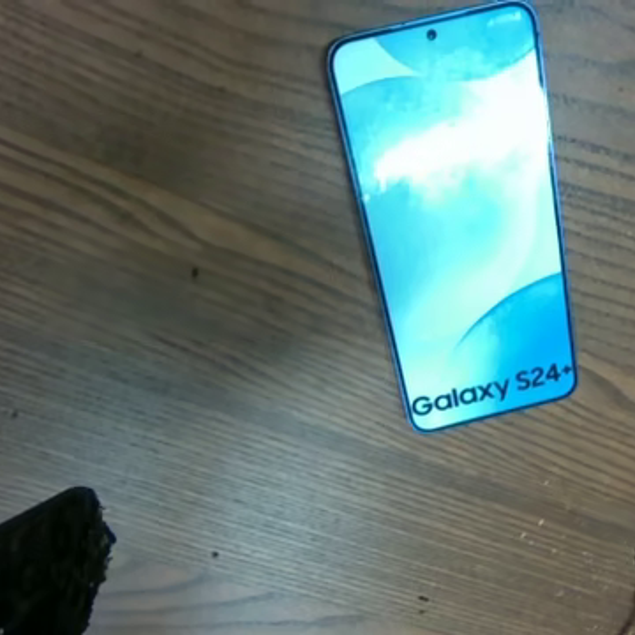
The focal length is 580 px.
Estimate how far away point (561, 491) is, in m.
0.27
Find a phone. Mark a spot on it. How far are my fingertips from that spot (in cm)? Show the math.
Where the fingertips would meet: at (380, 521), depth ≈ 9.5 cm
Phone: at (464, 210), depth ≈ 21.6 cm
Ahead = object depth - fingertip depth = 21.6 - 9.5 = 12.1 cm
Right of the fingertips ≈ 3.0 cm
Down from the fingertips ≈ -7.4 cm
Distance = √(ahead² + right² + down²) = √(12.1² + 3.0² + (-7.4)²) = 14.5 cm
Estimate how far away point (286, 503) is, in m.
0.26
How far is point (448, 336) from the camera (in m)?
0.23
